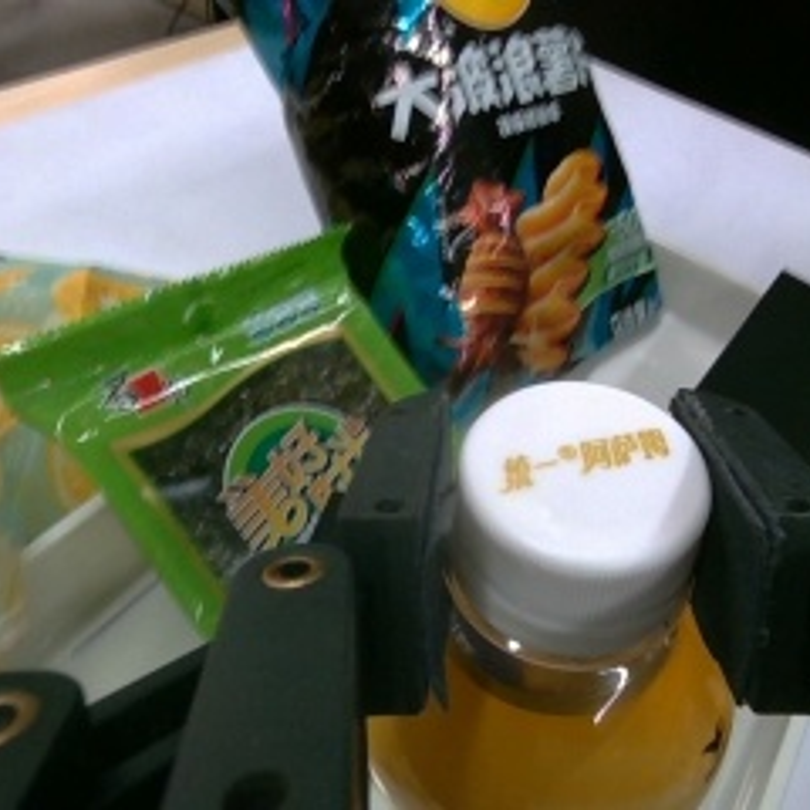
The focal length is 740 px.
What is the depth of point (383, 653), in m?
0.075
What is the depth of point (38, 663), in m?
0.202
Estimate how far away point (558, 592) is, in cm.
7.9
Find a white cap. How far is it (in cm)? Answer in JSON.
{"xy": [585, 487], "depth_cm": 8.4}
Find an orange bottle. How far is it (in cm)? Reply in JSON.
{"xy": [585, 720], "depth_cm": 8.7}
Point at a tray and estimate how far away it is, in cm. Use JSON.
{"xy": [113, 629], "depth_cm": 22.9}
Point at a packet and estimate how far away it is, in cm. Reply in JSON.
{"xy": [210, 393], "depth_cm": 22.8}
